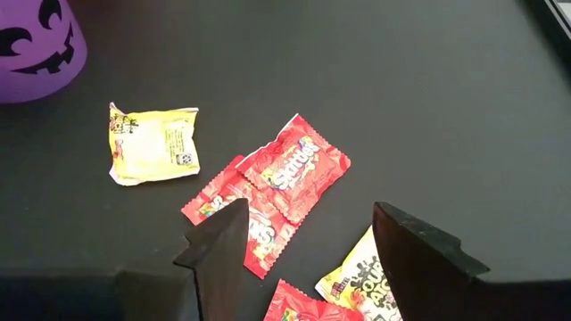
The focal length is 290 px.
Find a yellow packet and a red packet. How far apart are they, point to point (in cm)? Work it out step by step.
Yellow packet: pixel (152, 144), depth ~ 24.4 cm
Red packet: pixel (294, 168), depth ~ 25.6 cm
Gap across the image ~ 12.2 cm
Depth gap = 25.6 - 24.4 = 1.2 cm
Straight-line distance = sqrt(gap across the image**2 + depth gap**2) = sqrt(12.2**2 + 1.2**2) = 12.3 cm
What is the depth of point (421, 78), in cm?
32.9
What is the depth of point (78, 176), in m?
0.238
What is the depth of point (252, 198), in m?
0.241
